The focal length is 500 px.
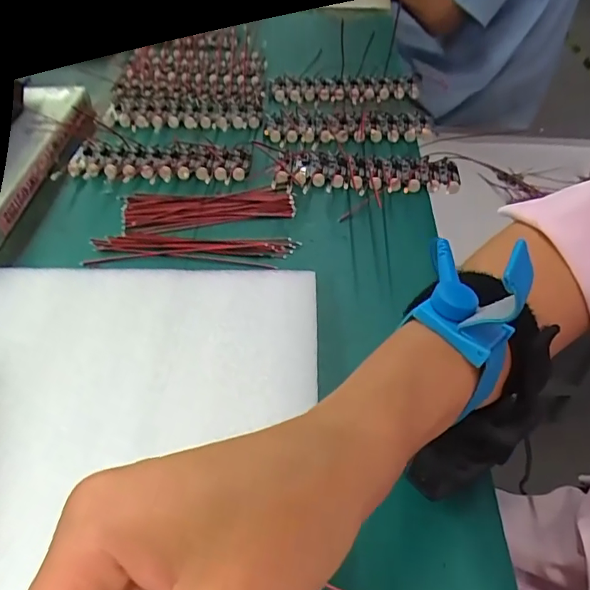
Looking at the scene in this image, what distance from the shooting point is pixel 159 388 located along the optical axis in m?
0.276

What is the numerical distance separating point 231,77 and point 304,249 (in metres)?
0.298

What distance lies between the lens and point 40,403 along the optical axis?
0.884ft

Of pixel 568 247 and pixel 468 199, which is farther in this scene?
pixel 468 199

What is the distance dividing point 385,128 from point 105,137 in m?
0.264

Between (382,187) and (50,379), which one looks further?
(382,187)

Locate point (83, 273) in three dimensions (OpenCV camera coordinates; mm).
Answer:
(-144, -15, 337)

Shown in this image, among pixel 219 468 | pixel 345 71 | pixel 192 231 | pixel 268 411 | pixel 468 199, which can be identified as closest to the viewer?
pixel 219 468

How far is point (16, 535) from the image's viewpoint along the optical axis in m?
0.225

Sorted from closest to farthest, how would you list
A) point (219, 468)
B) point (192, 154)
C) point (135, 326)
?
point (219, 468) < point (135, 326) < point (192, 154)

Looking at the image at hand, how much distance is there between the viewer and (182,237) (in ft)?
1.232

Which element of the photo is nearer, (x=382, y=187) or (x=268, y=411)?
(x=268, y=411)

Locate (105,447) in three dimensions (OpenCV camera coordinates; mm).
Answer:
(-96, 77, 251)

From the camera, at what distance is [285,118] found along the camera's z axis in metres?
0.490

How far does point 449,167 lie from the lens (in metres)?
0.427

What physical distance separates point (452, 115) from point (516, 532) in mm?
868

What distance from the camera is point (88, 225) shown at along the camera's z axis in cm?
38.6

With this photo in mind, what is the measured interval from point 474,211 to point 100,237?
22.73 inches

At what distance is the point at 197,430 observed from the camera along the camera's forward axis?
25.6cm

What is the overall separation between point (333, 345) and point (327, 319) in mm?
19

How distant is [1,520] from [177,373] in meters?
0.106

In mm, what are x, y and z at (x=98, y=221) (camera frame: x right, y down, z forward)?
(-155, -58, 391)

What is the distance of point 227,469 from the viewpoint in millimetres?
121
